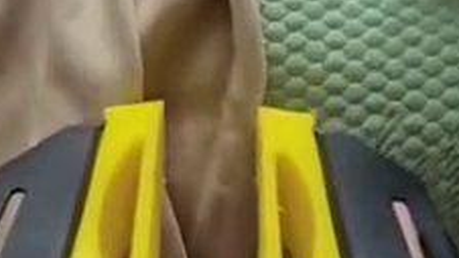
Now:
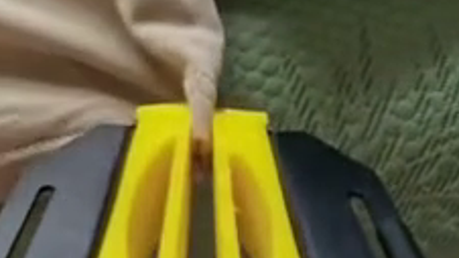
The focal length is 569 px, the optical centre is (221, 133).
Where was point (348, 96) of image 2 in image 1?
out of view
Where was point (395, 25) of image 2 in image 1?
out of view
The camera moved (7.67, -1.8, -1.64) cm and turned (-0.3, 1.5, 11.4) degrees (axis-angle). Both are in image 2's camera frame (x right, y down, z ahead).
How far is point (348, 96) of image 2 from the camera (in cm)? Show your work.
Match in image 1: out of view, so can't triangulate
Estimated depth ≈ 20.2 cm
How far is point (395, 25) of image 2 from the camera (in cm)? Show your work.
Match in image 1: out of view, so can't triangulate
Estimated depth ≈ 20.5 cm
